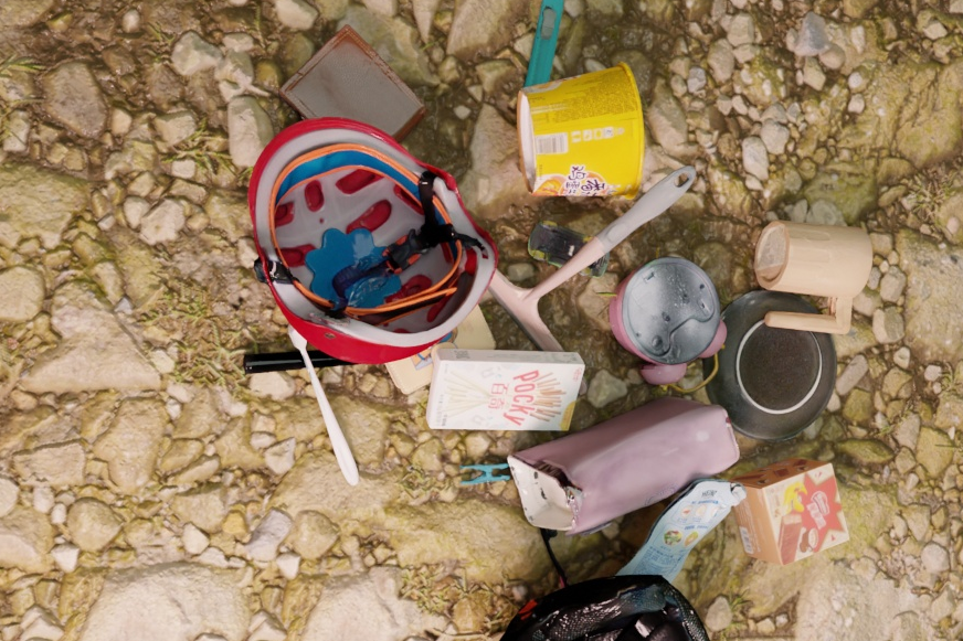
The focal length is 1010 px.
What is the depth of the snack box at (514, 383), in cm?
105.9
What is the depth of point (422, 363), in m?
1.045
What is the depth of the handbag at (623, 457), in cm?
105.2
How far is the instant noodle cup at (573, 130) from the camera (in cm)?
104.4
